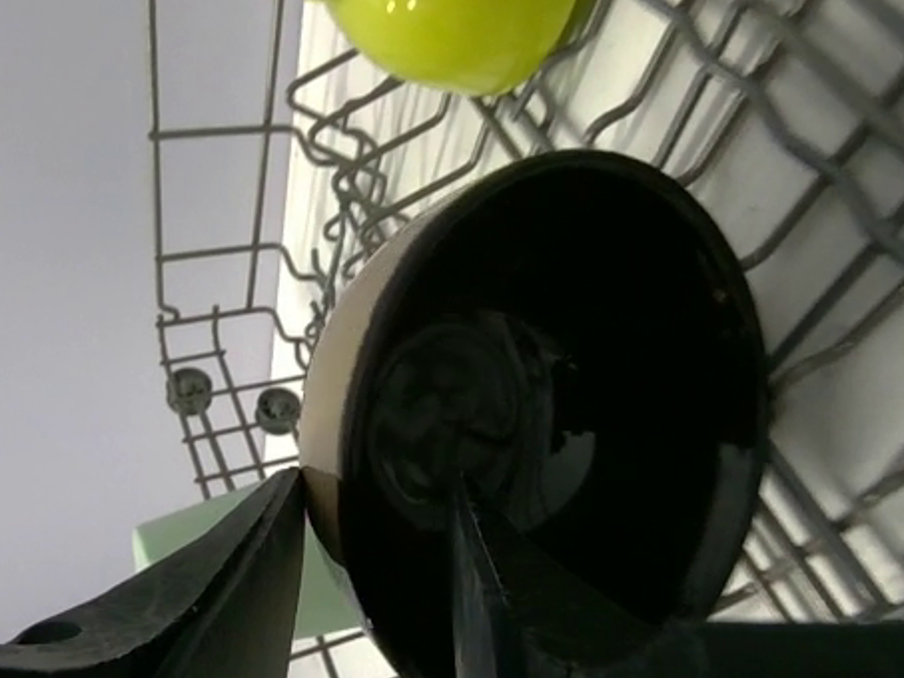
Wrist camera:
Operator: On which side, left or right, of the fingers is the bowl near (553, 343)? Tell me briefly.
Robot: Right, I think.
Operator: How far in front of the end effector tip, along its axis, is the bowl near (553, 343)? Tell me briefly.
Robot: 2.1 inches or so.
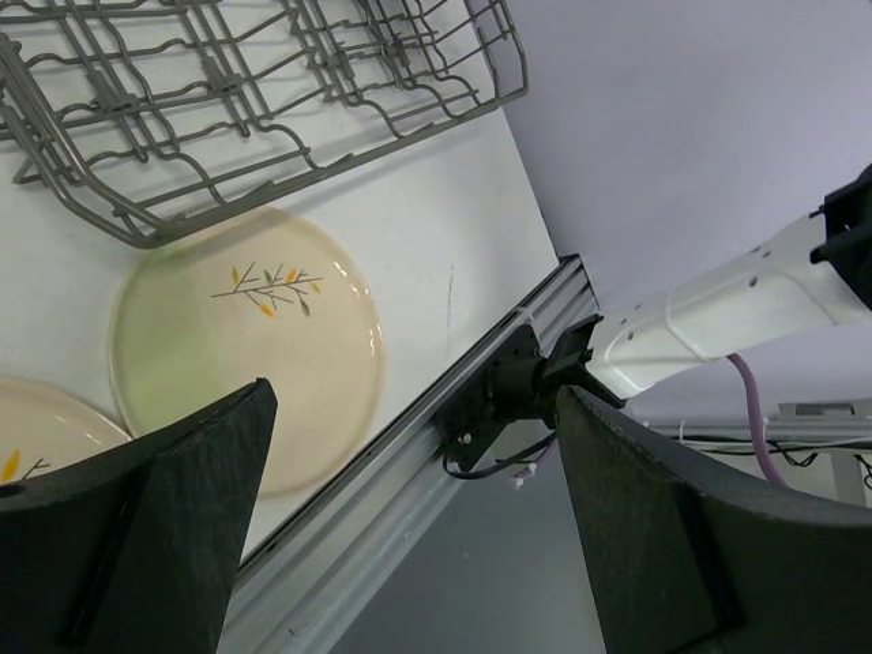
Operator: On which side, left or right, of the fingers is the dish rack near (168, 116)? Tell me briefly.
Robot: Left, I think.
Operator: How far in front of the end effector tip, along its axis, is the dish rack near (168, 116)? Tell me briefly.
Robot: 9.9 inches or so.
